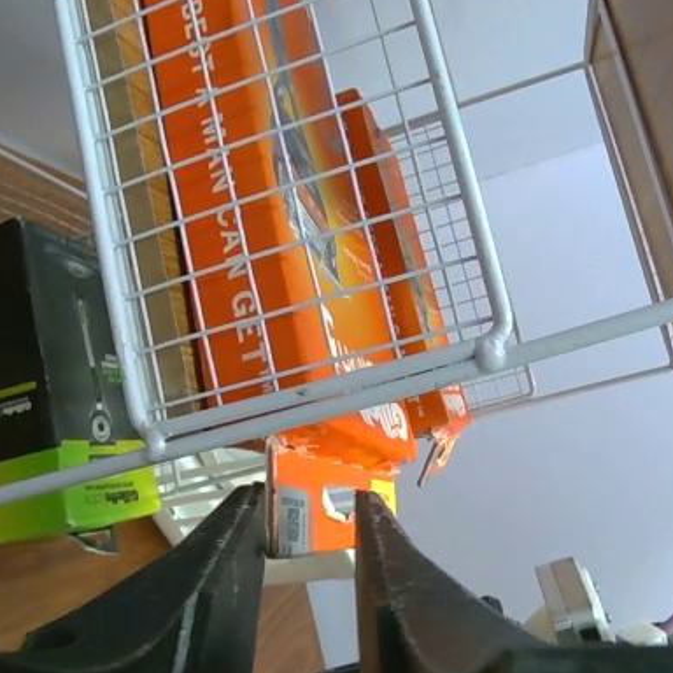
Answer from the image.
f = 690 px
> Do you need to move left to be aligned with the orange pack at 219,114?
Yes
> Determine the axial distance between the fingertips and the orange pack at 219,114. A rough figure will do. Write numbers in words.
Six centimetres
